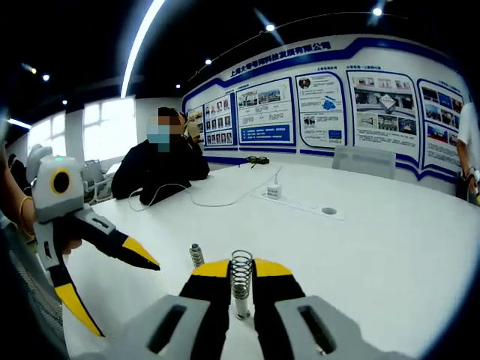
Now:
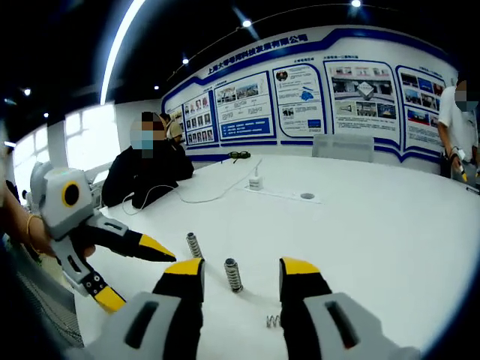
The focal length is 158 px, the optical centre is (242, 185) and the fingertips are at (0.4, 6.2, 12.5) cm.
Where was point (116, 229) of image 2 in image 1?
[103, 226]
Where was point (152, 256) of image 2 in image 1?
[135, 260]
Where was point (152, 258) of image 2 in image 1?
[135, 263]
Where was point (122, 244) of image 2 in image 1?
[106, 243]
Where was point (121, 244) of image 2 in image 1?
[106, 243]
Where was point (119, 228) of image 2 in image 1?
[106, 226]
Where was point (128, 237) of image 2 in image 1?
[113, 237]
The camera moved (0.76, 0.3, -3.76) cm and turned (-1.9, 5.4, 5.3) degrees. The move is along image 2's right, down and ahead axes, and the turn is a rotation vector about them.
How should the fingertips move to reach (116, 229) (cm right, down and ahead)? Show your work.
Same point in image 1: (103, 226)
Lens distortion: too large to triangulate
Estimated depth ≈ 14.0 cm
Right of the camera ≈ -15.2 cm
Down from the camera ≈ 5.3 cm
From the fingertips = (right, down, depth) − fingertips = (-15.2, 5.3, 14.0) − (0.4, 6.2, 12.5) = (-15.6, -0.9, 1.5) cm
Between the fingers? no
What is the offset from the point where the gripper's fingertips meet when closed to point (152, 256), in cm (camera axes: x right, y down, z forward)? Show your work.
Same point in image 1: (135, 260)
Lens distortion: too large to triangulate
Estimated depth ≈ 14.6 cm
Right of the camera ≈ -10.3 cm
Down from the camera ≈ 8.1 cm
From the fingertips = (right, down, depth) − fingertips = (-10.3, 8.1, 14.6) − (0.4, 6.2, 12.5) = (-10.7, 1.9, 2.1) cm
Between the fingers? no
